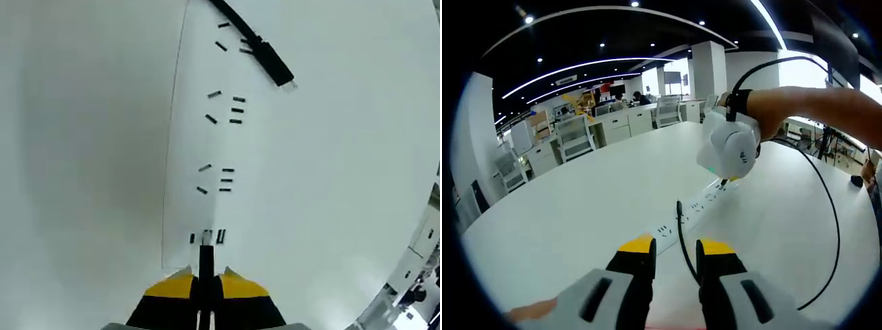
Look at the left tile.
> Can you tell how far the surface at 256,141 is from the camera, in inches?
Around 4.8 inches.
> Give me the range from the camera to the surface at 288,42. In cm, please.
It's roughly 11.0 centimetres from the lens.
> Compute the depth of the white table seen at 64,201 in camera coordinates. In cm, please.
9.8 centimetres from the camera.
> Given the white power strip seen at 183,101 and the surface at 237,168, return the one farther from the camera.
The surface at 237,168 is farther.
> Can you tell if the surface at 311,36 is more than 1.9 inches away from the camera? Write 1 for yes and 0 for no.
1
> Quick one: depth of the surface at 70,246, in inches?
Its depth is about 4.2 inches.
